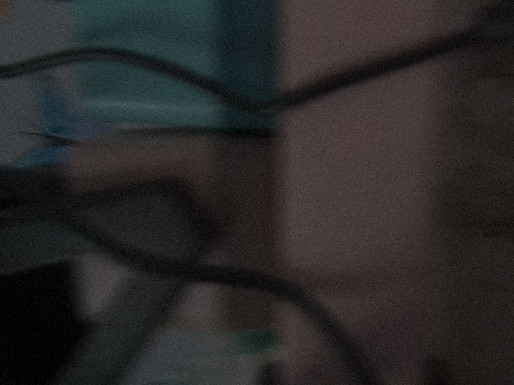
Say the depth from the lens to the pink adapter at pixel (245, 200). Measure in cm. About 8.9 centimetres.
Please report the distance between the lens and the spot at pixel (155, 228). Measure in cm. Somewhere near 8.6 centimetres.
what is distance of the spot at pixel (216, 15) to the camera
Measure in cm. Depth: 7.8 centimetres.
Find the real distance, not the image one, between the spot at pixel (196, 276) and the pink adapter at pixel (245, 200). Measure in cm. Just about 1.8 centimetres.
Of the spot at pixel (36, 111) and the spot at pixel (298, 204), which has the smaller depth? The closer one is the spot at pixel (298, 204).
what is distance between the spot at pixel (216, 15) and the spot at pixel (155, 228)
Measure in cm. I'd say 3.9 centimetres.
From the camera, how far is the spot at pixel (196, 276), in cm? It's about 8.0 centimetres away.
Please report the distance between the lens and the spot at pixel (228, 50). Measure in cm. Roughly 7.9 centimetres from the viewpoint.
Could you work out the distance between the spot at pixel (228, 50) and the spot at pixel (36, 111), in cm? That's roughly 51.5 centimetres.
